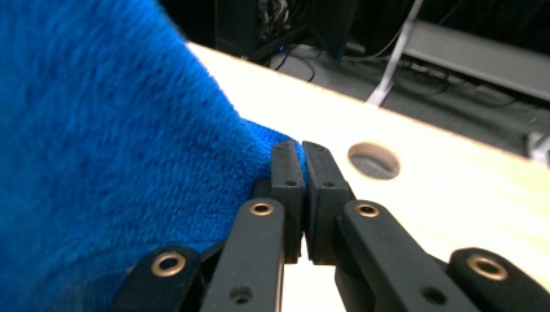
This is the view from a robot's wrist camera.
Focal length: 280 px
Of point (324,287) and point (284,27), the more remote from the camera is point (284,27).
Measured in 3D, the distance from point (324,287) to point (400,40) is 1.40 m.
Point (401,216) lies at roughly 0.22 m from the camera.
Of point (354,47) and point (523,155), the one farther from the camera is point (354,47).
The distance between the lens and point (400,40) is 1.30 m.
From the lens, point (269,154) is about 0.10 m away.
